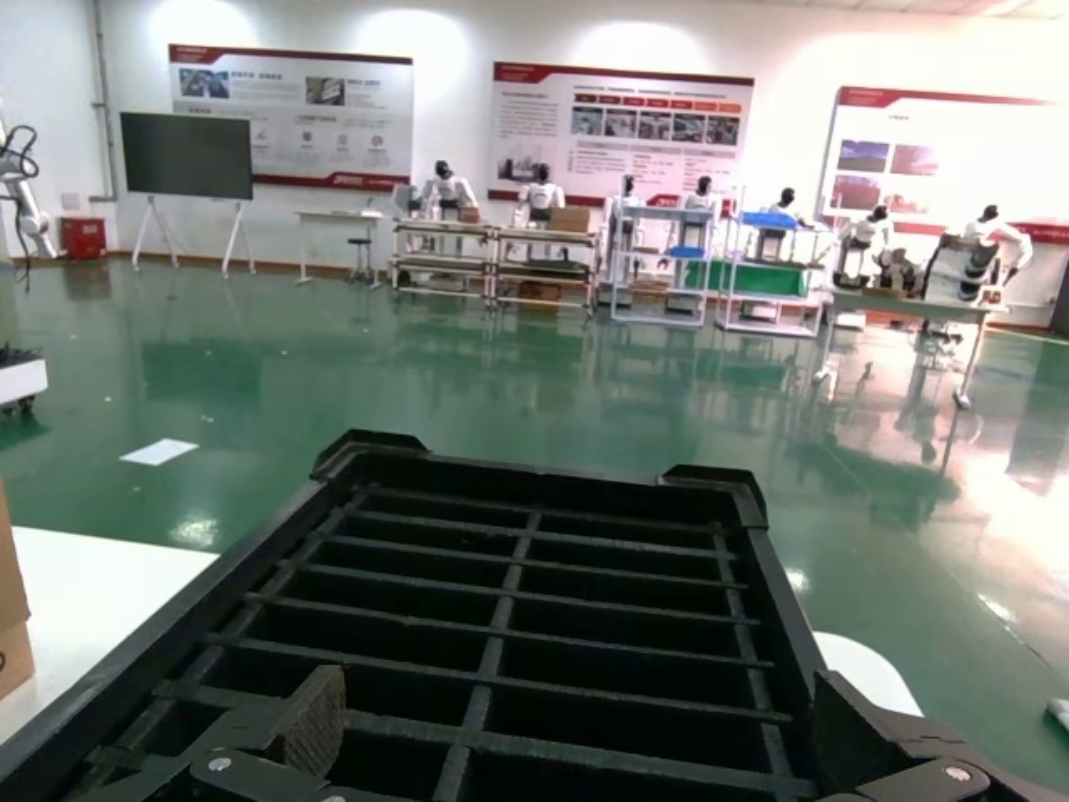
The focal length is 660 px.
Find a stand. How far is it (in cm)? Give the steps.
Position in the image: (182, 157)
Endpoints: (127, 192), (253, 192)
Apparent span = 253 - 127 = 126 px
Real span ≈ 127.4 cm
Distance from the camera = focal length × real span / apparent span = 660 × 127.4 / 126 = 667.3 cm
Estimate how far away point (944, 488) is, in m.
2.908
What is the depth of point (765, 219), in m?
5.845
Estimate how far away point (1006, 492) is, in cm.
291.7
